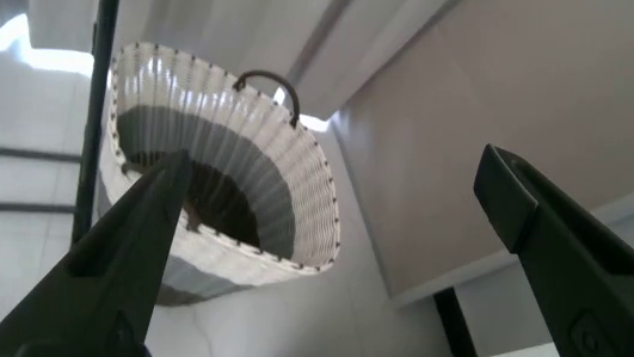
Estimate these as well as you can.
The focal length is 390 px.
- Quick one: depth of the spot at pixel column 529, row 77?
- Approximately 1013 mm.
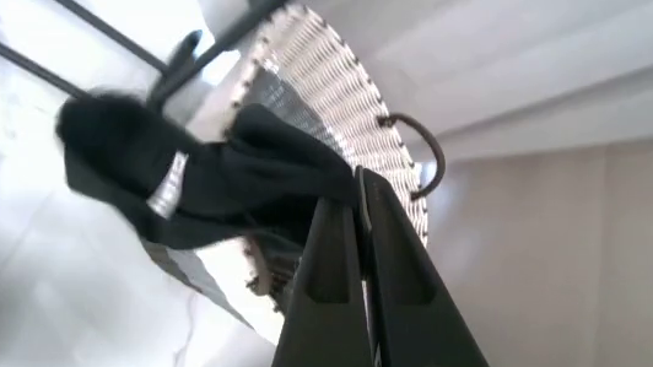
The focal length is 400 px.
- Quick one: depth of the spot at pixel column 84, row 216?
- Approximately 754 mm.
